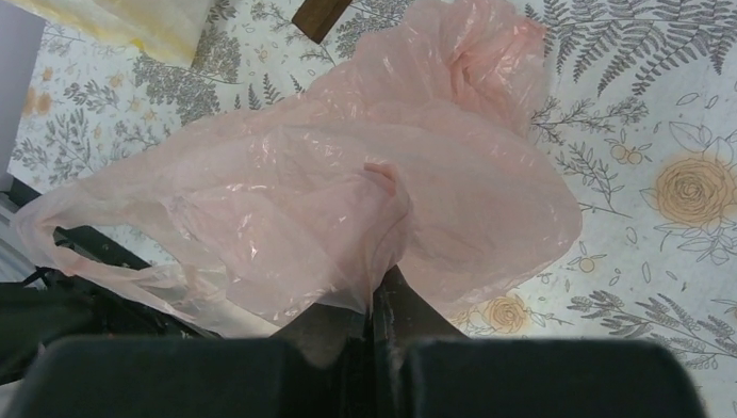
Q: Depth-wise, the point at (86, 243) or the point at (594, 248): which comes first?
A: Of the point at (86, 243) and the point at (594, 248), nearest the camera position is the point at (594, 248).
Q: Is the point at (653, 304) in excess of 60 cm from the lens? Yes or no?
A: No
Q: How far is the point at (205, 25) to the point at (518, 310)?
A: The direct distance between the point at (205, 25) and the point at (518, 310) works out to 37.4 cm.
Q: Give me the range from the camera to the point at (677, 14).
A: The estimated depth of the point at (677, 14) from the camera is 28.4 cm.
Q: Please tell me the depth of the point at (656, 64) as seen from the camera.
A: The camera's distance to the point at (656, 64) comes out to 28.9 cm.
Q: Roughly how far is the point at (677, 14) from the point at (653, 304) in the actual scene?
A: The direct distance between the point at (677, 14) and the point at (653, 304) works out to 18.4 cm.
Q: What distance is the point at (205, 25) from the camera at?
A: By my estimate, the point at (205, 25) is 43.2 cm from the camera.
Q: Give me the depth of the point at (518, 310).
A: From the viewpoint of this photo, the point at (518, 310) is 32.2 cm away.
